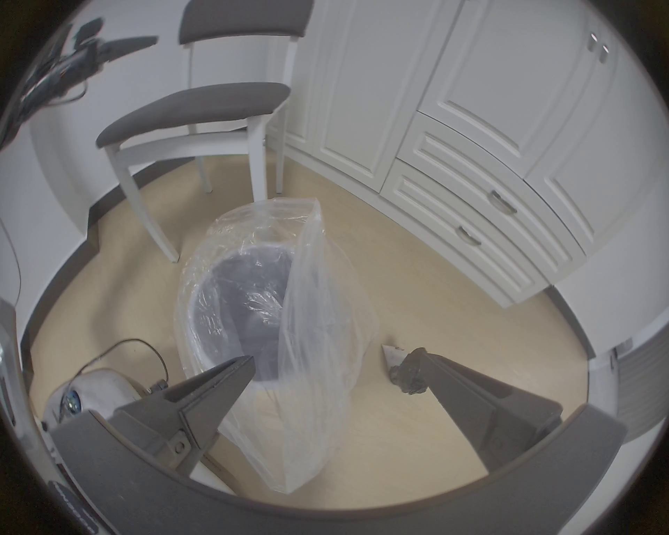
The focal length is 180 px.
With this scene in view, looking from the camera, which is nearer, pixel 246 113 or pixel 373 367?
pixel 246 113

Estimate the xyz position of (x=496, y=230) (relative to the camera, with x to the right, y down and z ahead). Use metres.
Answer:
(0.574, -0.134, 0.501)

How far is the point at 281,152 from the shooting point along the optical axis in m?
0.58

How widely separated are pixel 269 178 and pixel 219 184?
0.793ft

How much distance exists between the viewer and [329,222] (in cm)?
70.6

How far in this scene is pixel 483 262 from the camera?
604mm

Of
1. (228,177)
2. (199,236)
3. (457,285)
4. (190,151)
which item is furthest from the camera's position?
(228,177)

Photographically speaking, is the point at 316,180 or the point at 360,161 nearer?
the point at 360,161

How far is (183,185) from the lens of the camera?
67.3 cm

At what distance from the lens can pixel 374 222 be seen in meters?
0.76

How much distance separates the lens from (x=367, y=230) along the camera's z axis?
72.3cm

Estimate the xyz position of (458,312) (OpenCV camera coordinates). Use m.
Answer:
(0.469, 0.166, 0.593)

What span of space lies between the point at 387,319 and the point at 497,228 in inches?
20.00

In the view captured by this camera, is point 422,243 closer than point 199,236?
No

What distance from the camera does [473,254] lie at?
0.61 meters

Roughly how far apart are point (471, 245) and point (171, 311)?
41.31 inches

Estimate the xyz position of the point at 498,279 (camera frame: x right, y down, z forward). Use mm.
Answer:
(679, 46, 591)

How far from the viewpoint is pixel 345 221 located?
0.73 metres

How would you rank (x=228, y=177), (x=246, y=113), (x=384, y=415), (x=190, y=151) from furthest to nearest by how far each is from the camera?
(x=228, y=177)
(x=384, y=415)
(x=190, y=151)
(x=246, y=113)

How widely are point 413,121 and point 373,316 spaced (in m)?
0.64

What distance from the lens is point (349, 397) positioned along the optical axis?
15.44 inches

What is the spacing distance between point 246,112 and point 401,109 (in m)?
0.54

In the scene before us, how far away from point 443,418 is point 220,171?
135.9 centimetres
